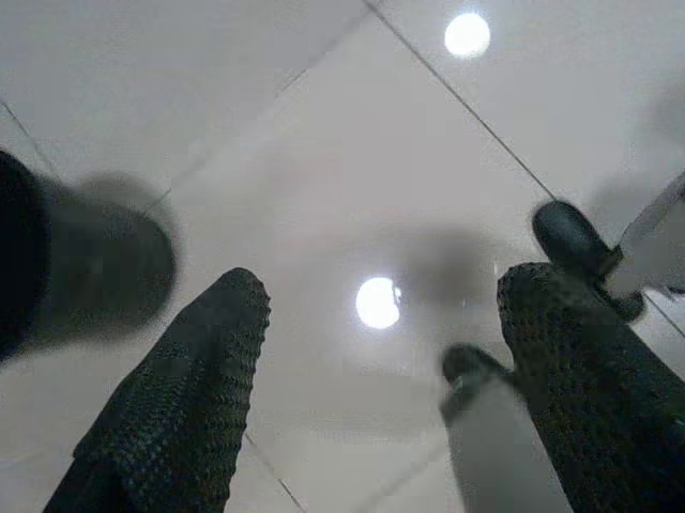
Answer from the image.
What's the camera's distance to the surface at (367, 378)?
A: 24.1 inches
B: 46.8 inches

A: 24.1 inches

Distance of the surface at (421, 283) from the lens?
A: 11.7 inches
B: 100.0 inches
C: 48.9 inches
D: 23.9 inches

D: 23.9 inches

Can you tell if the surface at (103, 409) is more than 5.7 inches away from the camera?
A: Yes
B: No

B: No

which is nearer, the surface at (539, 237) or the surface at (632, 455)
A: the surface at (539, 237)
B: the surface at (632, 455)

B: the surface at (632, 455)

How far off is the surface at (456, 50) from whoever took this picture?
A: 24.2 inches
B: 11.1 inches

A: 24.2 inches

